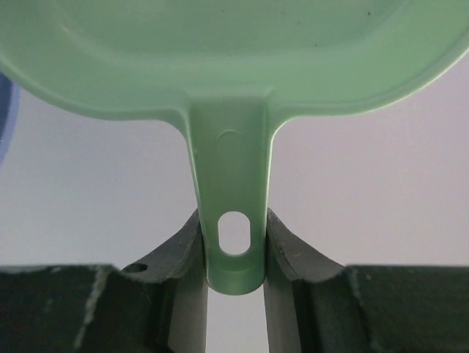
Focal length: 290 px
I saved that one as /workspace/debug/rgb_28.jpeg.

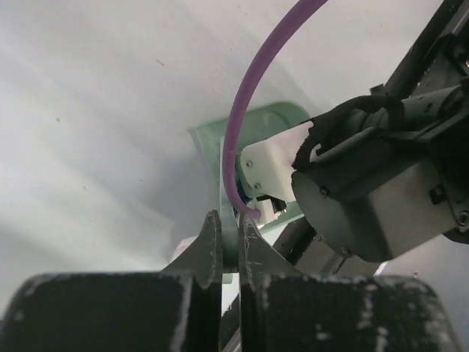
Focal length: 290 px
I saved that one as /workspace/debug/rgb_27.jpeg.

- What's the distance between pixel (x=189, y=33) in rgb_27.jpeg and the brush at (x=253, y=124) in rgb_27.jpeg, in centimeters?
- 12.1cm
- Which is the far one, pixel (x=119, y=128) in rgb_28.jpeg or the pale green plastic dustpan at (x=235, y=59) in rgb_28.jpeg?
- pixel (x=119, y=128) in rgb_28.jpeg
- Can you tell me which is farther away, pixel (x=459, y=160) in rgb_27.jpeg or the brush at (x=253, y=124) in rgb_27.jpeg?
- the brush at (x=253, y=124) in rgb_27.jpeg
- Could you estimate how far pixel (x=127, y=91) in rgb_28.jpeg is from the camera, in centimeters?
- 10.7cm
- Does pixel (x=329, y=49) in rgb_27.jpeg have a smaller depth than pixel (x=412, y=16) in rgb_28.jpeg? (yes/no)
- no
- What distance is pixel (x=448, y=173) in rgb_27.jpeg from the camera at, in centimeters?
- 13.6cm
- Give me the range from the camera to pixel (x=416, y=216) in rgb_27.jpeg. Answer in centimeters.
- 13.5cm
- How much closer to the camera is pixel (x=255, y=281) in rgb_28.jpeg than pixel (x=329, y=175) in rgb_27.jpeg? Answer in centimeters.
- 3.2cm
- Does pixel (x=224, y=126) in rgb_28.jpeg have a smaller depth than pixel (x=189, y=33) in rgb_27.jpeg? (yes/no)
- yes
